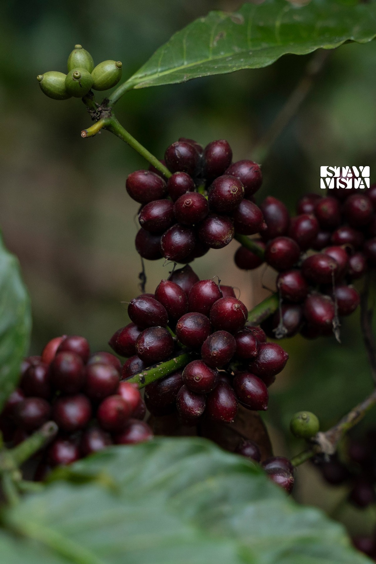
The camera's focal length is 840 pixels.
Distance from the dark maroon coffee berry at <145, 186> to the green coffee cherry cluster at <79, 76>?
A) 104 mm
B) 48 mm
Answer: B) 48 mm
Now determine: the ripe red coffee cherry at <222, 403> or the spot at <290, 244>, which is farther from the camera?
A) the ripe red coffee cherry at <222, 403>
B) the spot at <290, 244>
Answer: B) the spot at <290, 244>
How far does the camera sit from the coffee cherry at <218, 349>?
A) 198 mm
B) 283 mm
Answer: B) 283 mm
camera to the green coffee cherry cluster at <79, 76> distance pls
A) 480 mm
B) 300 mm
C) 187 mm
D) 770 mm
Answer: B) 300 mm
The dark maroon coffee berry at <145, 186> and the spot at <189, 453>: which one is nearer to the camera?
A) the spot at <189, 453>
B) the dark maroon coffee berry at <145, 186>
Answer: A) the spot at <189, 453>
